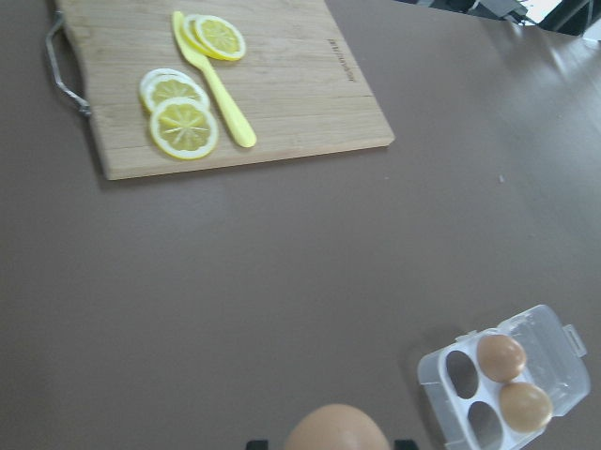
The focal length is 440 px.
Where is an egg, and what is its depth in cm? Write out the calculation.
Location: (501, 355)
Opposite edges: (501, 335), (501, 382)
Span in pixels = 382 - 335 = 47 px
Real span ≈ 4.2 cm
Depth = focal length × real span / span in pixels = 440 × 4.2 / 47 = 39.3 cm
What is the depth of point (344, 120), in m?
0.500
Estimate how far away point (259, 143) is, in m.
0.427
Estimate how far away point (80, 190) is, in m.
0.344
